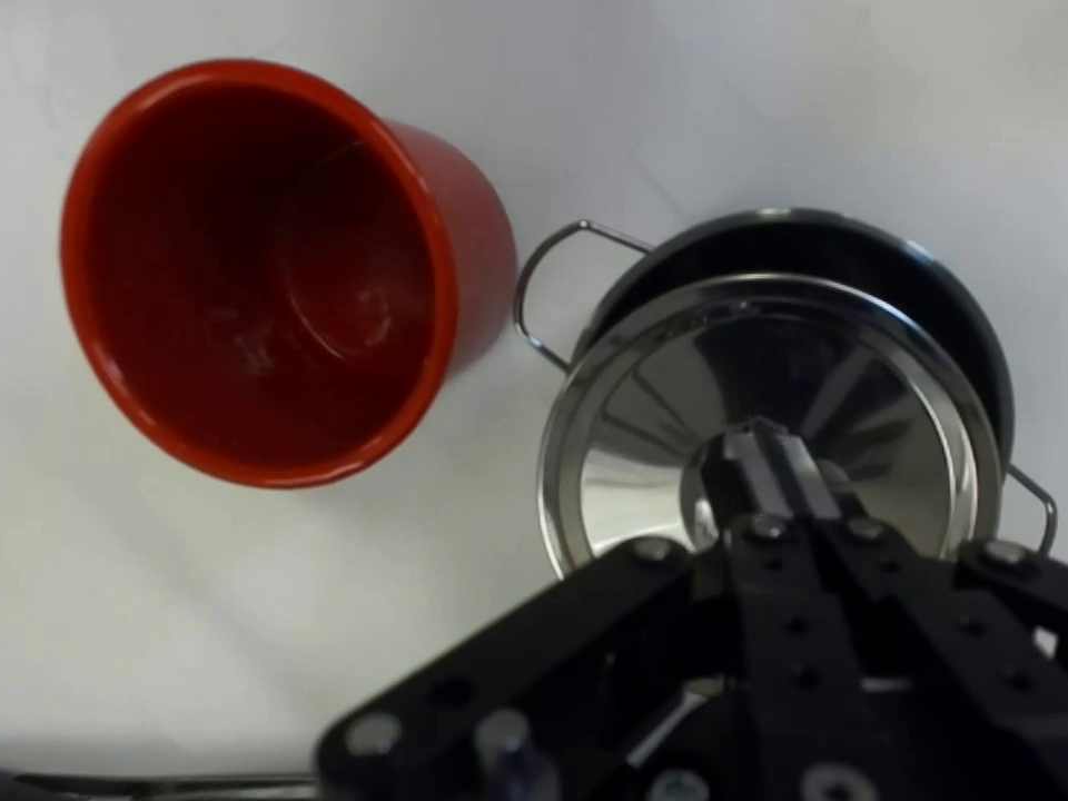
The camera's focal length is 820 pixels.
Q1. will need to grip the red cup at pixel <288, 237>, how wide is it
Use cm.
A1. 9.0

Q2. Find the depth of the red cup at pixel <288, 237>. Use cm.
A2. 25.5

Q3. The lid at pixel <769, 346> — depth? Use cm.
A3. 17.5

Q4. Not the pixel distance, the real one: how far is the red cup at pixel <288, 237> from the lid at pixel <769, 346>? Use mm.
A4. 162

